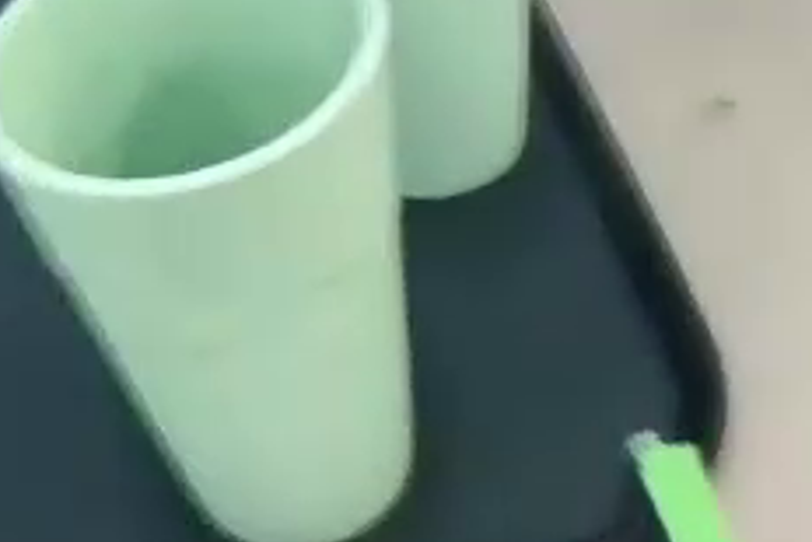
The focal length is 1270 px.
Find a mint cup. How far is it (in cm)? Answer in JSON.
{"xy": [176, 99], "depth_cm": 31.0}
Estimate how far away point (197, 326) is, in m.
0.259
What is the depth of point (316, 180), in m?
0.241
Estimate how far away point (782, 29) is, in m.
0.457
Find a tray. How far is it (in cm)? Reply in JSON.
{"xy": [565, 344], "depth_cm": 37.2}
